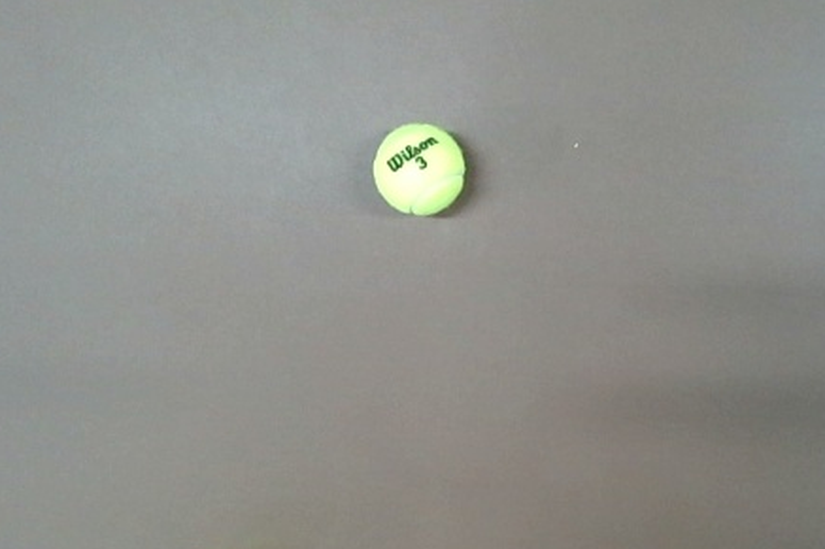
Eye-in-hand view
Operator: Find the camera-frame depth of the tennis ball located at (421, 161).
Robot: 53.2 centimeters
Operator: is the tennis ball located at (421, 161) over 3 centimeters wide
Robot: Yes
